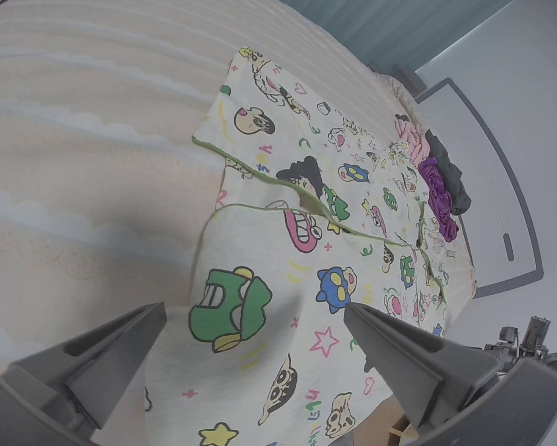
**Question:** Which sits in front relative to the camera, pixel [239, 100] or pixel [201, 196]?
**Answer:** pixel [201, 196]

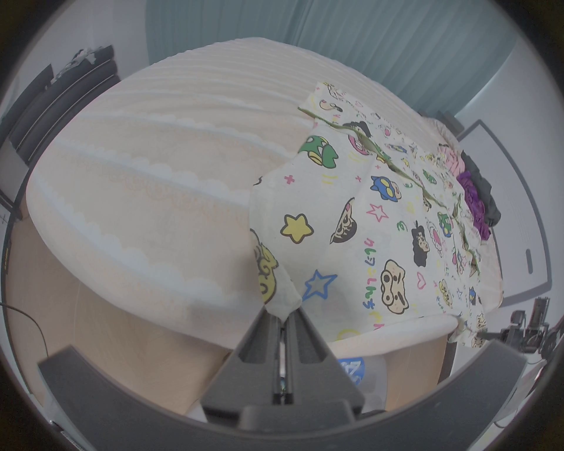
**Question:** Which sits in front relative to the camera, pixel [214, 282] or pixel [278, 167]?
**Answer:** pixel [214, 282]

